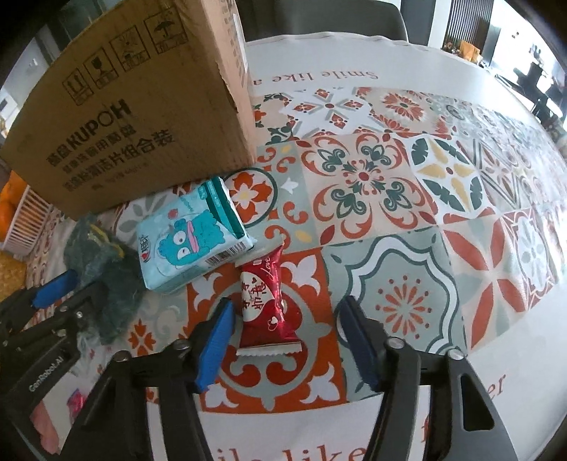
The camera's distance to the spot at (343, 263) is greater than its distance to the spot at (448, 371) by 3 in.
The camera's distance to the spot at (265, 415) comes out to 4 in.
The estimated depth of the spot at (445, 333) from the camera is 4 in.
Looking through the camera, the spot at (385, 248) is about 5 in away.
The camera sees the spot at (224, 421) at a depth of 4 in.
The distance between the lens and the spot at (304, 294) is 5 in.
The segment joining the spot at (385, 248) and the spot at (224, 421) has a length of 6 in.
